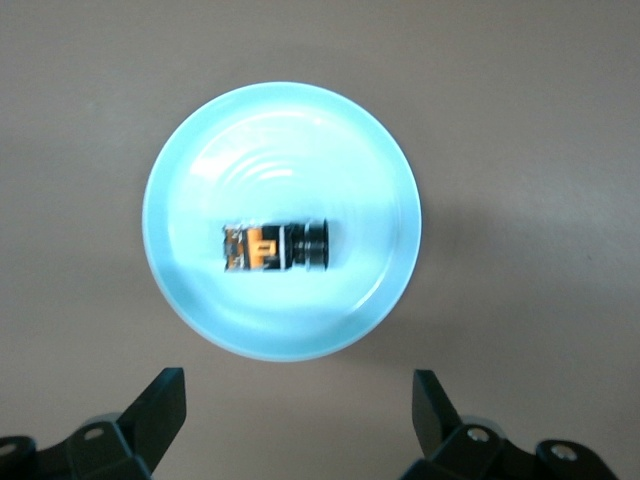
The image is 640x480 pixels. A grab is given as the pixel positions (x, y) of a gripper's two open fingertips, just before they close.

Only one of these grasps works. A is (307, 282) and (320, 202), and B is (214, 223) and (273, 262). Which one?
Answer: A

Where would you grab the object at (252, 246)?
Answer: [[278, 205], [280, 278]]

